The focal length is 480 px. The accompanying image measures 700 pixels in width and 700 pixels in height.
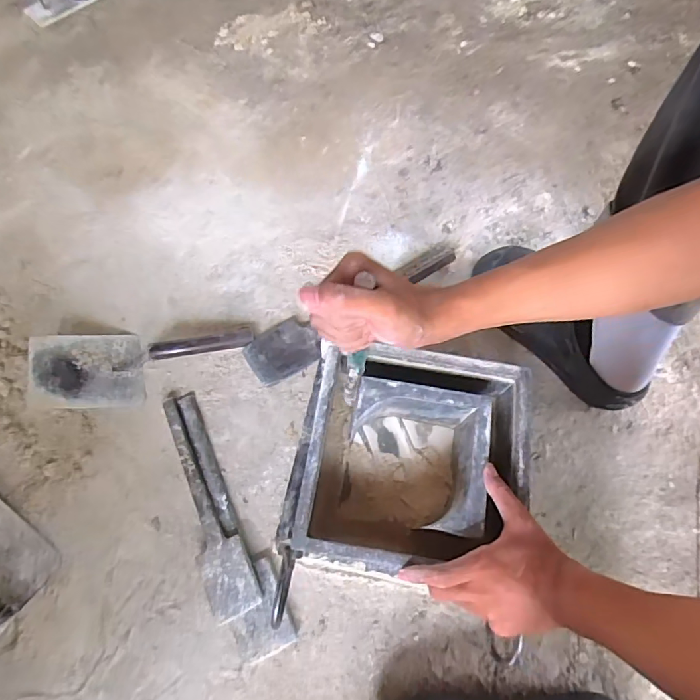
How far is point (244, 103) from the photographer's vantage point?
0.853 meters

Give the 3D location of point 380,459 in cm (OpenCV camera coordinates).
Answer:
(3.7, 13.1, 57.0)

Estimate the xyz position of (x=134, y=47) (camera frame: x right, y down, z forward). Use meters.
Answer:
(-0.406, -0.570, 0.898)

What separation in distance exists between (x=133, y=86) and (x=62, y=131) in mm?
149

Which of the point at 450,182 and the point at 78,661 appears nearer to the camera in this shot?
the point at 78,661

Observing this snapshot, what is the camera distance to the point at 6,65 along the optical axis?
899 mm

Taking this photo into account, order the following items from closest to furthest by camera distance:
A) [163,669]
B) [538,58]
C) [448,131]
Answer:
[163,669]
[448,131]
[538,58]

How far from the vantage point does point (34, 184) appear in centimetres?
79.0

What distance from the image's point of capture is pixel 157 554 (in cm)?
58.2

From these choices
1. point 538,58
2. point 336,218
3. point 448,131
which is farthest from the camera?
point 538,58

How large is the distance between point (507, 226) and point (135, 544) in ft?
2.297

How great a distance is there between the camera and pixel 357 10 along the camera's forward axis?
1005 millimetres

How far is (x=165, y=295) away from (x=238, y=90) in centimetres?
42.2

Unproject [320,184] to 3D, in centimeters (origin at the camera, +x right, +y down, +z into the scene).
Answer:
(-4.9, -27.2, 78.7)

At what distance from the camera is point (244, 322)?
693mm

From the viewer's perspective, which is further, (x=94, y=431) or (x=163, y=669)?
(x=94, y=431)

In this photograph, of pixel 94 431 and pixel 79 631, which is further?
pixel 94 431

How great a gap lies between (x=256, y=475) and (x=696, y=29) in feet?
4.181

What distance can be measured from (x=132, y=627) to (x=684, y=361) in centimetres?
79.9

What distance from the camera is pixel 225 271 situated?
0.723 meters

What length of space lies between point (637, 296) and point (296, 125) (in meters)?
0.674

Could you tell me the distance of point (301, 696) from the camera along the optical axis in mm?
520

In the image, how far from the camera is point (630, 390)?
59.4 cm
